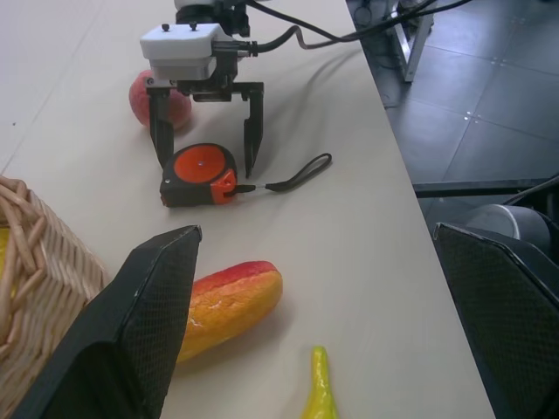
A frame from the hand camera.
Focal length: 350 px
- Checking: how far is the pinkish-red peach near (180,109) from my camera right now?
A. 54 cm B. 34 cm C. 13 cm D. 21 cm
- B
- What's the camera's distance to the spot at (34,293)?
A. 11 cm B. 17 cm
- B
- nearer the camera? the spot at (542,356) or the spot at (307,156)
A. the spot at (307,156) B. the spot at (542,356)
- B
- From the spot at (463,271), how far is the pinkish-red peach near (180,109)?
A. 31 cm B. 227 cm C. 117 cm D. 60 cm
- A
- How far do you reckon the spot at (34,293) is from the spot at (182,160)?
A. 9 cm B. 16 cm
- B
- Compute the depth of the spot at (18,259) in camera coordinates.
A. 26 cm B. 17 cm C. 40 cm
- B
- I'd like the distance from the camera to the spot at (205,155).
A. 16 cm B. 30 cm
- B
